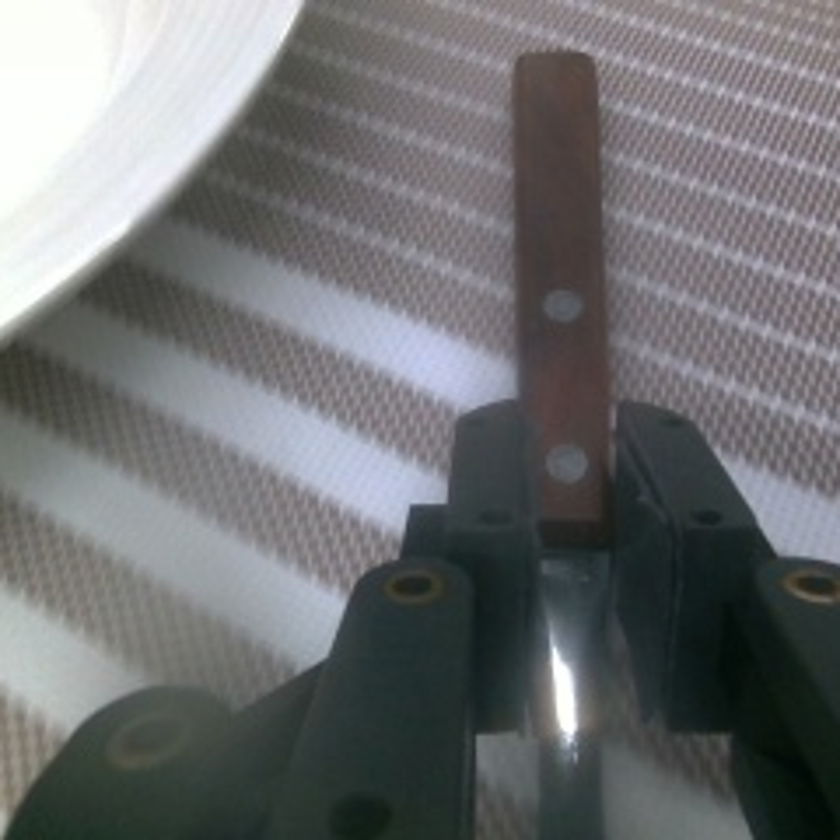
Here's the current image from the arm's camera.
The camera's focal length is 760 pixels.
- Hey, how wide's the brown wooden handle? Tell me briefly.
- About 11 millimetres across.
